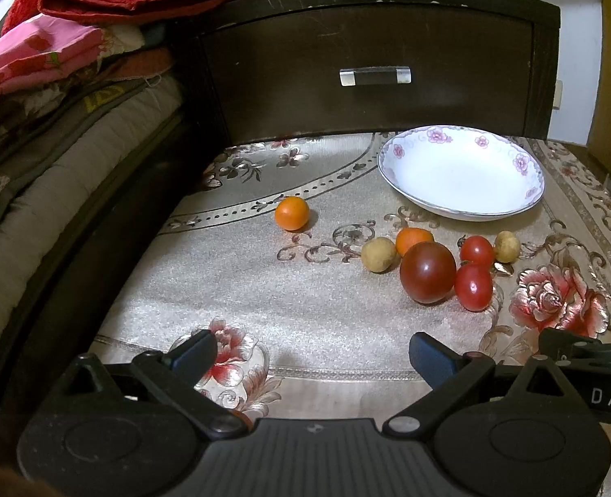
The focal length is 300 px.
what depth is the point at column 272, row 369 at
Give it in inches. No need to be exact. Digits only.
7
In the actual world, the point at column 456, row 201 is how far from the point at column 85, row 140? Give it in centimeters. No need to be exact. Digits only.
39
